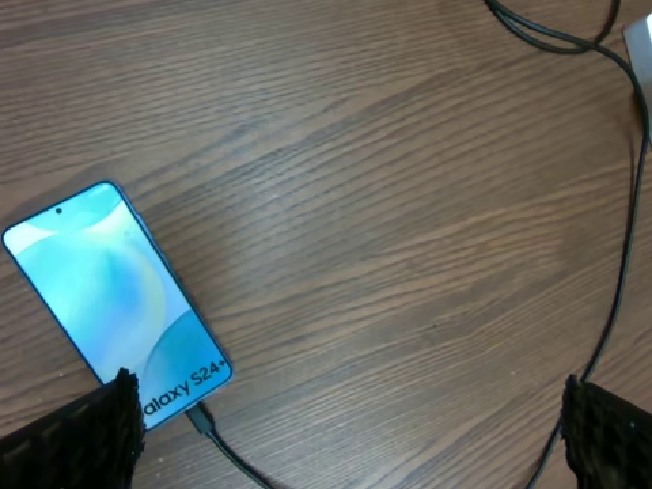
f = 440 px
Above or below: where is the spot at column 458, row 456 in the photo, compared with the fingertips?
The spot at column 458, row 456 appears below the fingertips in the photo.
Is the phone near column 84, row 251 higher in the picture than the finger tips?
Yes.
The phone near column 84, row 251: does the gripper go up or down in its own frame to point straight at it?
Shift down.
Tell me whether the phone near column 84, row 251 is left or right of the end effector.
left
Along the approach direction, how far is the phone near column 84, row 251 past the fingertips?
7.0 in along the approach axis.
